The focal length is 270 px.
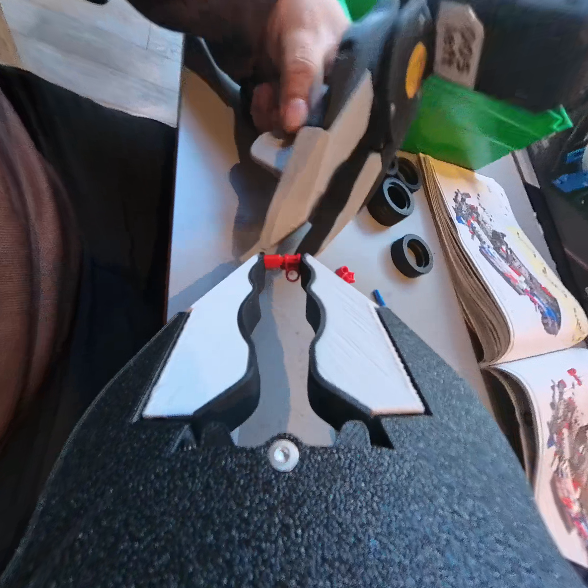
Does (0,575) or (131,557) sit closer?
(131,557)

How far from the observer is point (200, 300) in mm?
99

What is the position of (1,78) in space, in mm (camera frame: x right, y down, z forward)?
(-273, -201, 230)

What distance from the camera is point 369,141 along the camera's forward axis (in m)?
0.18

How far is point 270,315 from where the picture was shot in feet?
0.61

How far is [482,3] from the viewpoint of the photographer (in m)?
0.13

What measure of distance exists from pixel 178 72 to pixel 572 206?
1.34 m

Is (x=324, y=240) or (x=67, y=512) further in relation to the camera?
(x=324, y=240)

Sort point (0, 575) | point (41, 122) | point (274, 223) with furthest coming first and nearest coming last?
1. point (41, 122)
2. point (0, 575)
3. point (274, 223)

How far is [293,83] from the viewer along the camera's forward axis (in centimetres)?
14.2

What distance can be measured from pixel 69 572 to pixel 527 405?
0.35 metres

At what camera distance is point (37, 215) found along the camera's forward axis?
0.14 m

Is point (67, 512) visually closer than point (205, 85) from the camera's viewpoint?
Yes

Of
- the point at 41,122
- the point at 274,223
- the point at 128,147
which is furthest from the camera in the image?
the point at 128,147

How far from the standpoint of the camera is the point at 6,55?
582mm

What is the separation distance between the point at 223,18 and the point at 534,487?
0.44 meters

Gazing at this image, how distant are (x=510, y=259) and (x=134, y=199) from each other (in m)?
0.44

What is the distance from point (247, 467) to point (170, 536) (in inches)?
0.57

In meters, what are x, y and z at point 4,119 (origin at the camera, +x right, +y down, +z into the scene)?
(-0.157, -0.095, 0.135)

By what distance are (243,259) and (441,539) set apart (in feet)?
0.55

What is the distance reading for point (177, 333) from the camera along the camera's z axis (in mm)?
84

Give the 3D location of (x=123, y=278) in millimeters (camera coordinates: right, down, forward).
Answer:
(-157, -15, 238)

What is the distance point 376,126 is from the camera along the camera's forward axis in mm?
169
